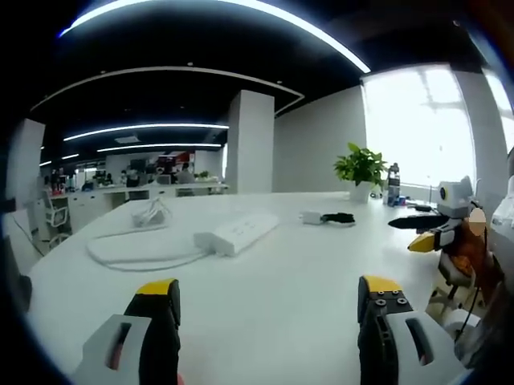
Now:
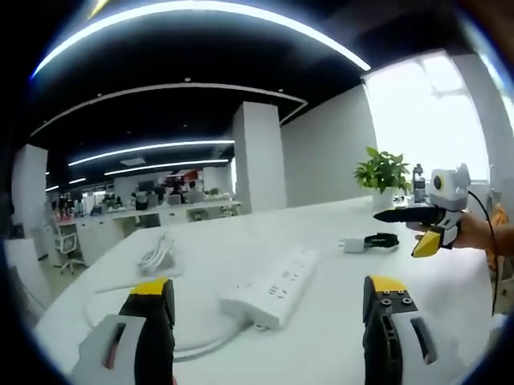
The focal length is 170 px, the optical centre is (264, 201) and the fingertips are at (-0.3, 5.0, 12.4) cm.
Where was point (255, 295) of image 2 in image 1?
[221, 230]
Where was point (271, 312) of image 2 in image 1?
[229, 240]
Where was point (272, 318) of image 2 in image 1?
[229, 245]
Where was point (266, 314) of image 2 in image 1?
[225, 241]
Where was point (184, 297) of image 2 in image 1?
[167, 237]
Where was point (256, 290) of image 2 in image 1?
[223, 228]
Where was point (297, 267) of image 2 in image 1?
[258, 222]
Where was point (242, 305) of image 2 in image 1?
[209, 237]
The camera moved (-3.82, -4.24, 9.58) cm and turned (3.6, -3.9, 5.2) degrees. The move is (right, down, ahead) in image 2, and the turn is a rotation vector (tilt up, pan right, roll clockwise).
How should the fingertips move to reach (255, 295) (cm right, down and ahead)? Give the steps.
Match in image 1: (221, 230)
Lens distortion: too large to triangulate
Depth ~ 18.8 cm
Right of the camera ~ -1.1 cm
Down from the camera ~ 11.7 cm
From the fingertips = (right, down, depth) - fingertips = (-1.1, 11.7, 18.8) - (-0.3, 5.0, 12.4) = (-0.8, 6.7, 6.4) cm
Would the fingertips close on that exact spot? no
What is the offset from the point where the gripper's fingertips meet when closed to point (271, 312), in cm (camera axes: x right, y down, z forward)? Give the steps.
Match in image 1: (229, 240)
Lens distortion: too large to triangulate
Depth ~ 15.9 cm
Right of the camera ~ 0.8 cm
Down from the camera ~ 12.3 cm
From the fingertips = (right, down, depth) - fingertips = (0.8, 12.3, 15.9) - (-0.3, 5.0, 12.4) = (1.1, 7.3, 3.5) cm
Would the fingertips close on that exact spot? no
